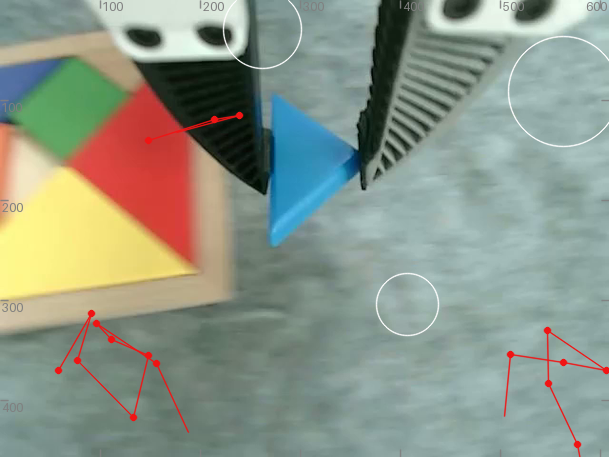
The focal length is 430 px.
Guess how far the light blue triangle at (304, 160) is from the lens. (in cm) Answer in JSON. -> {"result_cm": 11.5}
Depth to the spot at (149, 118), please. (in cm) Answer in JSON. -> {"result_cm": 16.5}
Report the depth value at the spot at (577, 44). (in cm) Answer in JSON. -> {"result_cm": 18.3}
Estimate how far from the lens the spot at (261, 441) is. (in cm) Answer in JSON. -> {"result_cm": 13.8}
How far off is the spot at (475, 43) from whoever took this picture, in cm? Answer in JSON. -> {"result_cm": 7.7}
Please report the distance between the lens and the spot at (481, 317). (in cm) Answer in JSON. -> {"result_cm": 14.7}
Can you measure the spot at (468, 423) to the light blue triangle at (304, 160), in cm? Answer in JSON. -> {"result_cm": 9.8}
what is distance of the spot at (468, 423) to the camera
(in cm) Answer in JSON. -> {"result_cm": 13.9}
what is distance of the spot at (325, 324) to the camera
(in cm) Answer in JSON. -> {"result_cm": 14.8}
